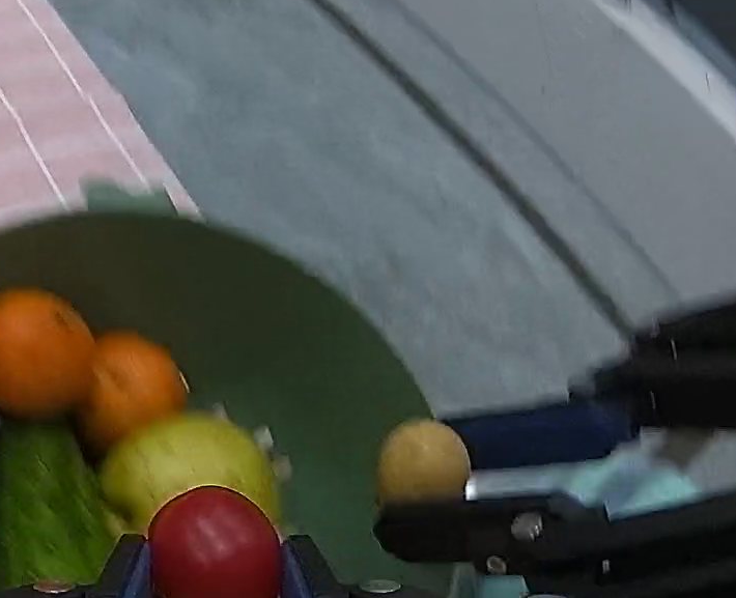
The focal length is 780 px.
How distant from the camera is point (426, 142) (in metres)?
1.332

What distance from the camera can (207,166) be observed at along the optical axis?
1.059 metres

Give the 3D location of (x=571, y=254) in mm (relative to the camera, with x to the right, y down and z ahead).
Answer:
(355, -81, 1315)

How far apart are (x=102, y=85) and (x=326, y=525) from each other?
29.3 centimetres

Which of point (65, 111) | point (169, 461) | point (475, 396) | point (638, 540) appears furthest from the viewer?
point (475, 396)

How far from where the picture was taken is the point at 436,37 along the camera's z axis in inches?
64.42

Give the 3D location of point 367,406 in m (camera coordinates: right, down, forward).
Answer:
(0.000, 0.040, 0.292)

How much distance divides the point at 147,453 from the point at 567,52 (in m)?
1.384

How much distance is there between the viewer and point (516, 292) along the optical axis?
1175mm

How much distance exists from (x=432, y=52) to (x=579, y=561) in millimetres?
1560

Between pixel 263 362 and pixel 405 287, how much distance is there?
0.770 metres

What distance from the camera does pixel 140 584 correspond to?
0.115 metres

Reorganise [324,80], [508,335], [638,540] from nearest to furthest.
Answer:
1. [638,540]
2. [508,335]
3. [324,80]

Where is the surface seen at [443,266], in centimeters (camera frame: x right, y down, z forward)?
(11.1, -4.8, 113.5)

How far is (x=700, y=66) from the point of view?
139.4 cm

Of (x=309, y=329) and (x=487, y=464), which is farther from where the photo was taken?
(x=309, y=329)

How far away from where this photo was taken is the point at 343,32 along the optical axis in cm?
148.0

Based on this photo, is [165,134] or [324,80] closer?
[165,134]

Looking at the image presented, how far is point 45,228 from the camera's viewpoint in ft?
0.823

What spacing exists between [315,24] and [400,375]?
1.309 meters

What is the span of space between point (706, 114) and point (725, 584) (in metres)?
1.325

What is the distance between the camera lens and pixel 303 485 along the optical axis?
308mm
